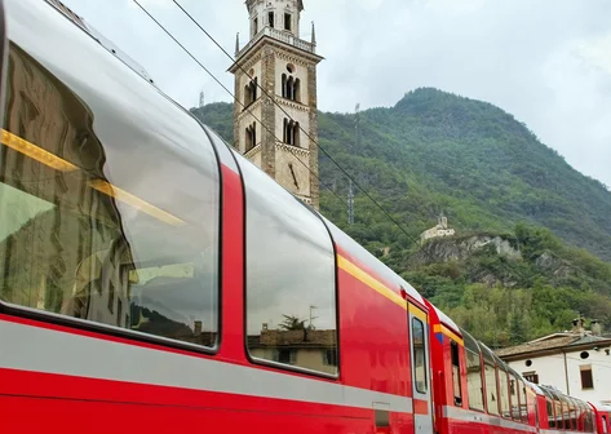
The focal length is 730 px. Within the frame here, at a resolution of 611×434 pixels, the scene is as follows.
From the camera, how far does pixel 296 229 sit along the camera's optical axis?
17.3 feet

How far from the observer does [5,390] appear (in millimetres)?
2452

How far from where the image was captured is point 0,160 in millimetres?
2633

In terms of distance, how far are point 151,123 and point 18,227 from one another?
117 cm

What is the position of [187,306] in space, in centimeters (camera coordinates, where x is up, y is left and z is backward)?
(-44, 58, -364)

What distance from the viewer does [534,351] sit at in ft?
159

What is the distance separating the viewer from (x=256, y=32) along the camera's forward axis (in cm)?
7240

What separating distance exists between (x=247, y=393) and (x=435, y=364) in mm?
5385

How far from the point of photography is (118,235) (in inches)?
127

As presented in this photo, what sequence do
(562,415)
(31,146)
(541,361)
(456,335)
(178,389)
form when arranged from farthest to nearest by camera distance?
(541,361), (562,415), (456,335), (178,389), (31,146)

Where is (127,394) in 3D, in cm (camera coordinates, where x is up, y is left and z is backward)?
(-73, 73, -303)

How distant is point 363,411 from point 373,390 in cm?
39

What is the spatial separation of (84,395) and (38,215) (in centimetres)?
70

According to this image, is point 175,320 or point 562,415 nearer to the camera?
point 175,320

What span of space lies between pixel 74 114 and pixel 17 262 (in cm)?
76

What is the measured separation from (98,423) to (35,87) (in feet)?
4.37

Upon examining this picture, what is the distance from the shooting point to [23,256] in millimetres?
2690

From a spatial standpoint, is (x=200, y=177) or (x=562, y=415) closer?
(x=200, y=177)

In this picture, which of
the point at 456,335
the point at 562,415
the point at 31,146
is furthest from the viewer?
the point at 562,415

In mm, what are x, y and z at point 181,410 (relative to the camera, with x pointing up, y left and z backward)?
(-886, 569, -3387)

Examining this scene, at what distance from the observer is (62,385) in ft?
8.87

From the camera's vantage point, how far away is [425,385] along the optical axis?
819 centimetres

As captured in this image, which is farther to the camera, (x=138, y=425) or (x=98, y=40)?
(x=98, y=40)
